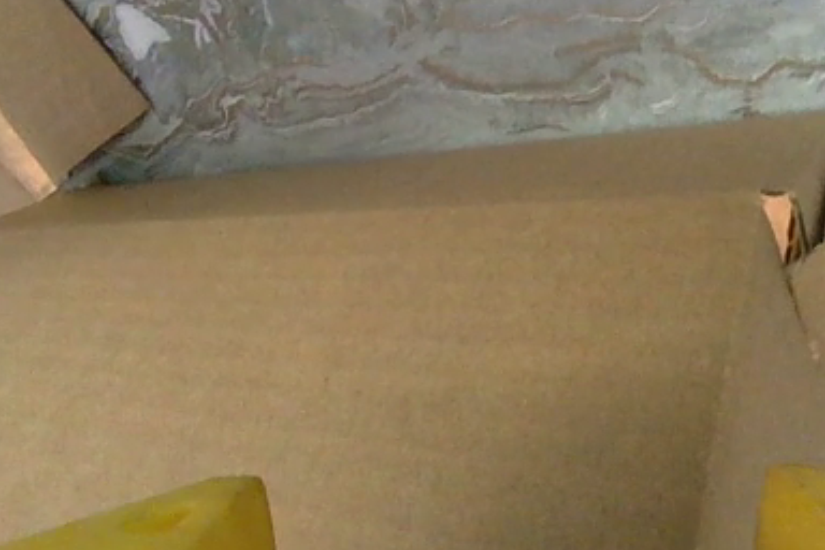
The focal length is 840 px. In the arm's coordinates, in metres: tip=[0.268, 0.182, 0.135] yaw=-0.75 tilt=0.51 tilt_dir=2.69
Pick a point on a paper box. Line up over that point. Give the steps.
Paper box: pixel (510, 377)
Going straight down, the gripper lands at: (693, 210)
Gap right in the image: about -0.020 m
Gap up in the image: about -0.020 m
Image right, in the arm's axes = (cos(yaw), sin(yaw)) = (cos(-0.75), sin(-0.75)) = (0.732, -0.682)
Image up, in the arm's axes = (-sin(yaw), cos(yaw)) = (0.682, 0.732)
Move = gap right * image right + gap up * image up = -0.020 * (0.732, -0.682) + (-0.020) * (0.682, 0.732) = (-0.028, -0.001) m
New position = tip + move = (0.268, 0.182) + (-0.028, -0.001) = (0.240, 0.181) m
Distance to move = sqrt((-0.028)^2 + (-0.001)^2) = 0.028 m
Lined up to begin with (within 0.02 m)? 0.028 >= 0.02, so no
